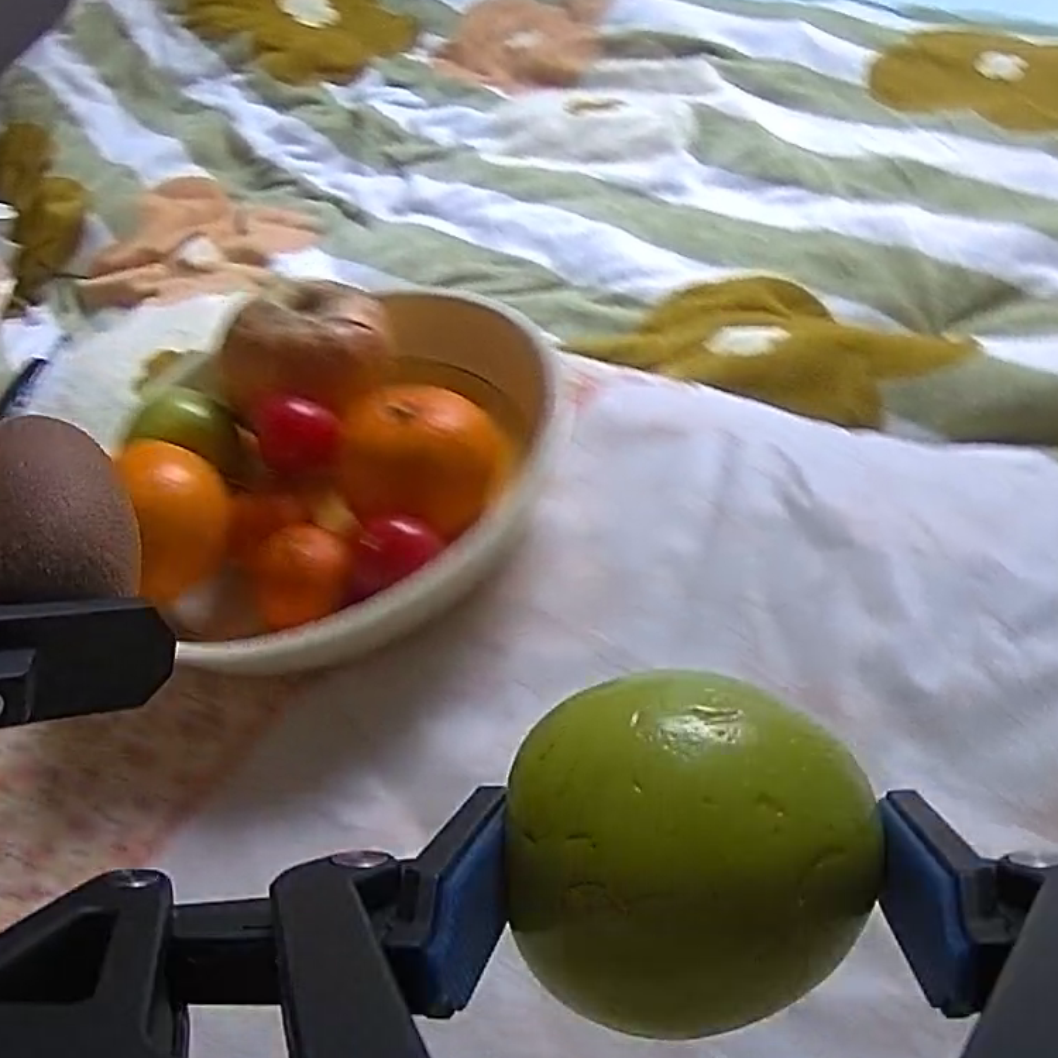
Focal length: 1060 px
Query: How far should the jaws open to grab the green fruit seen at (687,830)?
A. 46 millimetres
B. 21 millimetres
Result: A
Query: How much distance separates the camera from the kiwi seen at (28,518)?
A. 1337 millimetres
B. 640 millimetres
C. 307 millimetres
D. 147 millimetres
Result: D
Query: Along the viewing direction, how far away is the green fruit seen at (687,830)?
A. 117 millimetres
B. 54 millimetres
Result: A
